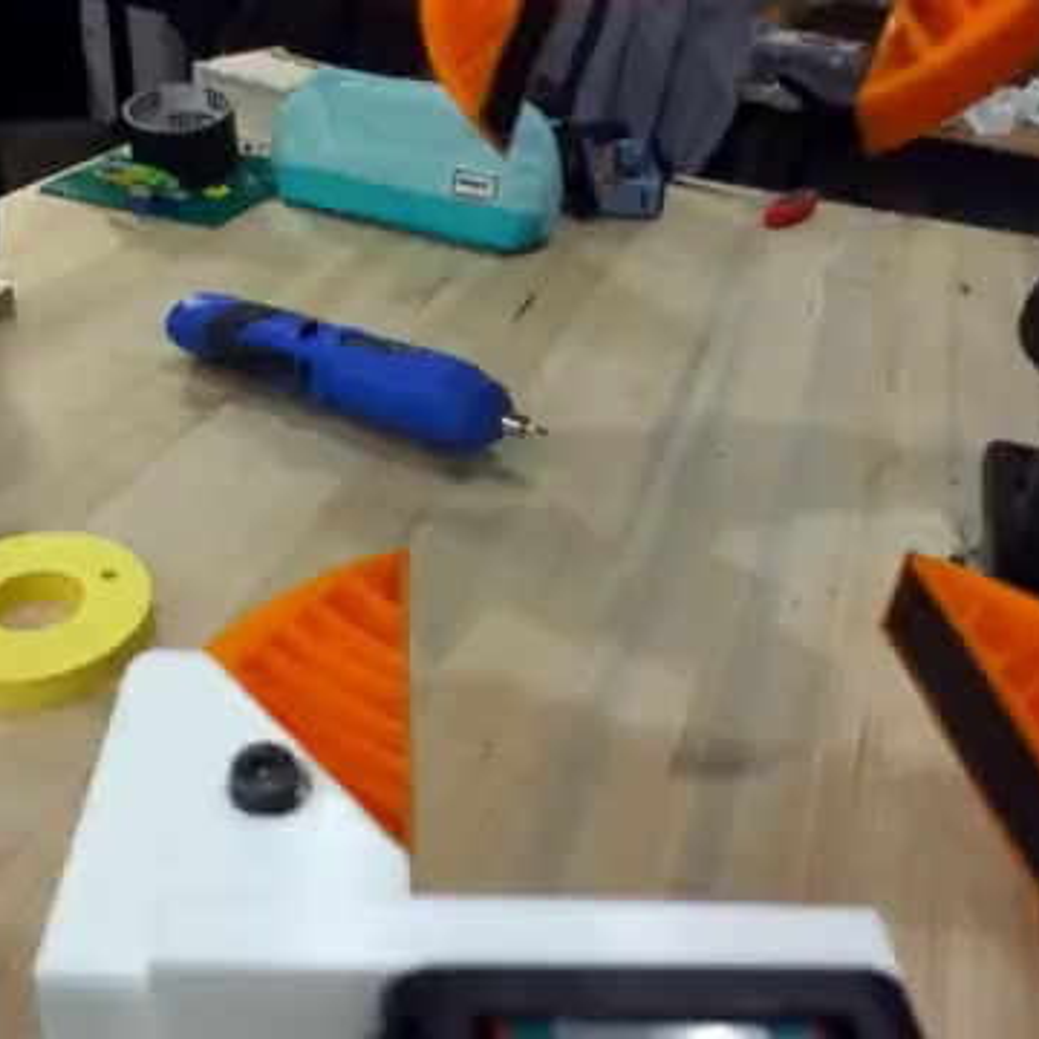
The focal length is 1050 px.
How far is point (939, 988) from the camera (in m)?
0.31
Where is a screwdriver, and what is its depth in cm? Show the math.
Pixel: (339, 353)
Edge pixels: (331, 415), (360, 331)
Span in pixels = sqrt((360 - 331)^2 + (415 - 331)^2) = 89 px
Physical span: about 4.6 cm
Depth = focal length * physical span / span in pixels = 1050 * 4.6 / 89 = 54.3 cm
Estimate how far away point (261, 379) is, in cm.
57.2
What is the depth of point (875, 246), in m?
0.81
